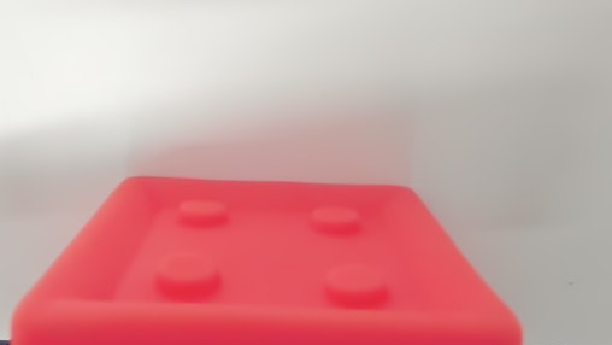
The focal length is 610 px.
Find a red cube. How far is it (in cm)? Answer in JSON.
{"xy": [227, 334], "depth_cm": 6.7}
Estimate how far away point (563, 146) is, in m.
0.112
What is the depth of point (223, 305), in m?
0.069
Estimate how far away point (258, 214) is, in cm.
9.7
